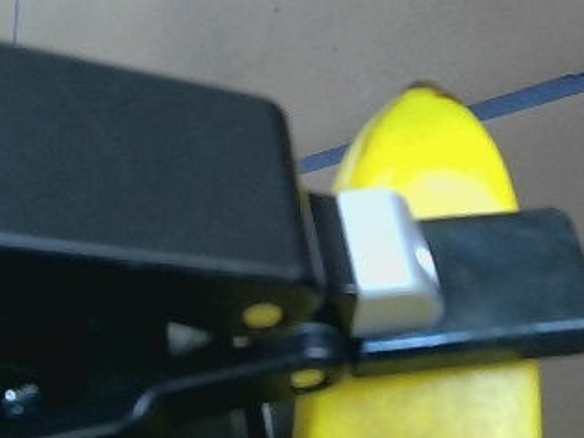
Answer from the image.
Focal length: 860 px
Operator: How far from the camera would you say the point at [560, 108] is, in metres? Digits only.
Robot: 0.374
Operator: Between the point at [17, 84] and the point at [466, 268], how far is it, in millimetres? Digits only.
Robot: 59
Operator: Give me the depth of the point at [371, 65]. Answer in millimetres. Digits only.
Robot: 475
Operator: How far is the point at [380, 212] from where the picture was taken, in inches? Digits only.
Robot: 4.1
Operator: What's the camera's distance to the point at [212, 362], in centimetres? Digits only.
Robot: 9.9
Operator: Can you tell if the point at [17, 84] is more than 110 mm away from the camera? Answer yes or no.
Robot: no
